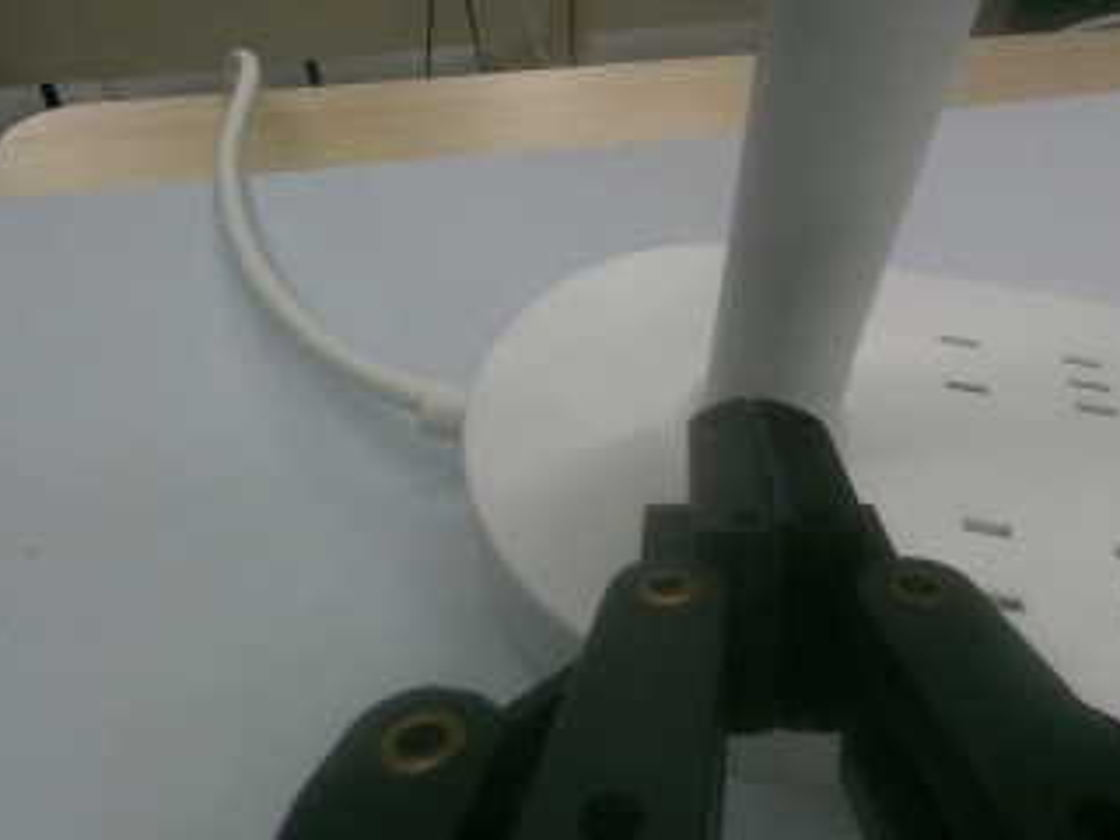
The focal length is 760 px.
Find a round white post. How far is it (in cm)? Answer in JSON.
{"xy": [859, 57], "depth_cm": 7.8}
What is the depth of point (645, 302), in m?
0.15
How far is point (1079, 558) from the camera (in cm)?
11.7
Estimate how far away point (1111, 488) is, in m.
0.13
